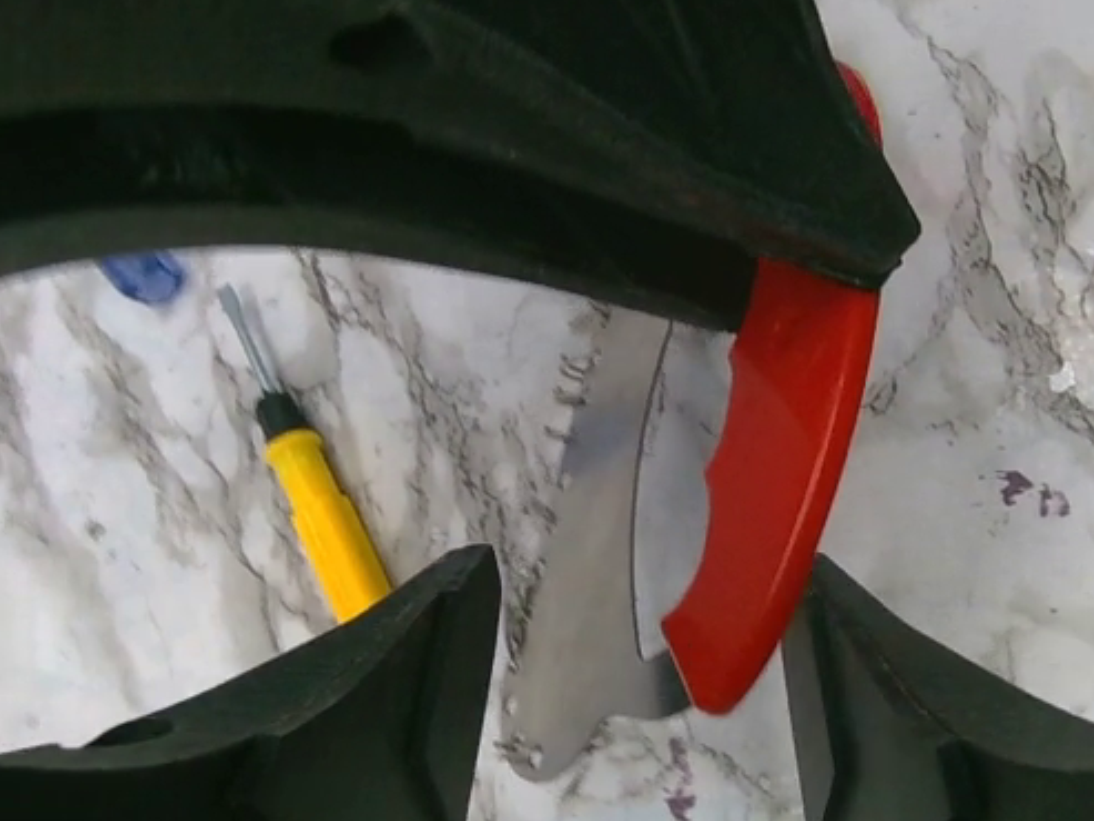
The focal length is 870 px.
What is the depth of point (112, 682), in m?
0.316
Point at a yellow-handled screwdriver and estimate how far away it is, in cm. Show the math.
Location: (327, 518)
Edges: (267, 463), (321, 436)
Apparent size = sqrt((321 - 267)^2 + (463 - 436)^2) = 60 px
Real size: about 1.9 cm
Distance from the camera = focal length * real size / apparent size = 870 * 1.9 / 60 = 27.6 cm
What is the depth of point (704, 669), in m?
0.125
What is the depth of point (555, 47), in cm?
9.5
